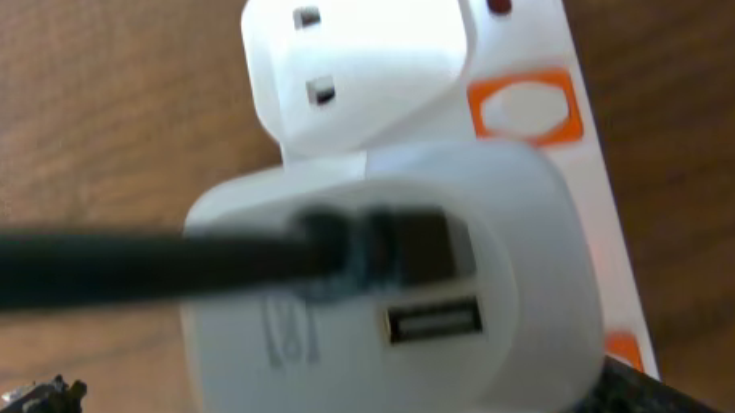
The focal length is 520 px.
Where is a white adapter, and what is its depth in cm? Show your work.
Position in the image: (311, 378)
Endpoints: (185, 330), (591, 266)
Size in pixels = sqrt((591 - 185)^2 + (330 - 266)^2) = 411 px
Real size: about 6.4 cm
Depth = focal length * real size / size in pixels = 520 * 6.4 / 411 = 8.1 cm
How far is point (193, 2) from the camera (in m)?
0.163
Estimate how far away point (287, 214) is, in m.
0.084
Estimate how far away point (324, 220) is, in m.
0.044
